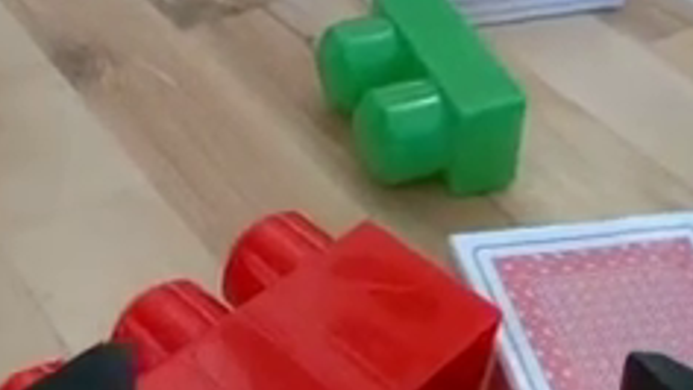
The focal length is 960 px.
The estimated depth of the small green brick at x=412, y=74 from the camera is 26 cm.
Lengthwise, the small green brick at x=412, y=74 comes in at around 6 cm.
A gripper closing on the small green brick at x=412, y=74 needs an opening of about 4 cm.
